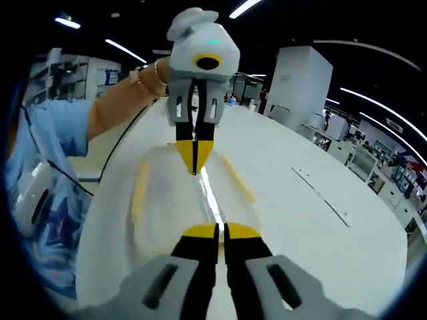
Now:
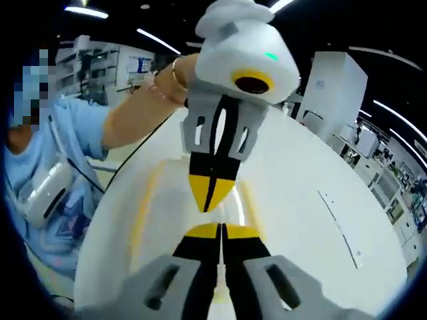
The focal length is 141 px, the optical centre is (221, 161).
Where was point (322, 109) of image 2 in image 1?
[288, 102]
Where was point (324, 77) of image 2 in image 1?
[289, 72]
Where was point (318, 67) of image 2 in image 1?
[283, 63]
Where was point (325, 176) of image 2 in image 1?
[298, 156]
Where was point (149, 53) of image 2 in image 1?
[116, 64]
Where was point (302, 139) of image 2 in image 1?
[271, 129]
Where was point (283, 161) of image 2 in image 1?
[255, 147]
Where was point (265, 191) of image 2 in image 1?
[244, 171]
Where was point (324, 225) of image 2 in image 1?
[305, 194]
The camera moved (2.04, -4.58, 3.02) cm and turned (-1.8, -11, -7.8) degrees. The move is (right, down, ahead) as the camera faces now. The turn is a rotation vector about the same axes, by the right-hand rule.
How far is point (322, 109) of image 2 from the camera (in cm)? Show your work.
Same point in image 1: (288, 102)
Lens distortion: too large to triangulate
Depth by eye ≈ 224.7 cm
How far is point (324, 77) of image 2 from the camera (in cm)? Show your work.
Same point in image 1: (289, 72)
Lens distortion: too large to triangulate
Depth by eye ≈ 205.5 cm
